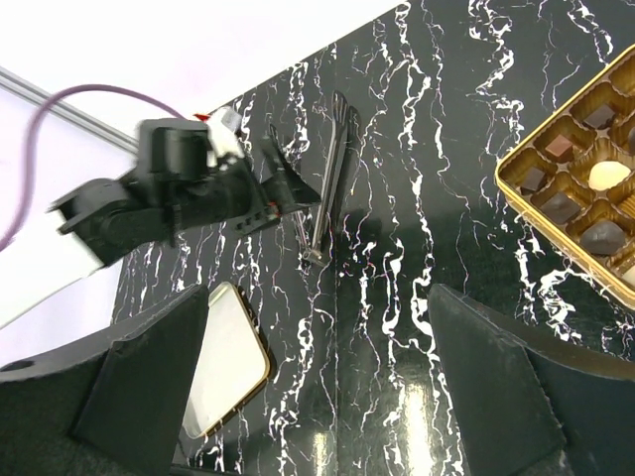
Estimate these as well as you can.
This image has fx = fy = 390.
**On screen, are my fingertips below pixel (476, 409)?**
No

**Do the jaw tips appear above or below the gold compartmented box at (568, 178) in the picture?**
Below

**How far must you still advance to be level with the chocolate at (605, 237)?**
Approximately 5.6 inches

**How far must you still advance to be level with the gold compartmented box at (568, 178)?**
Approximately 8.0 inches

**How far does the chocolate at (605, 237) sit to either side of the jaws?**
Right: 10.1 inches

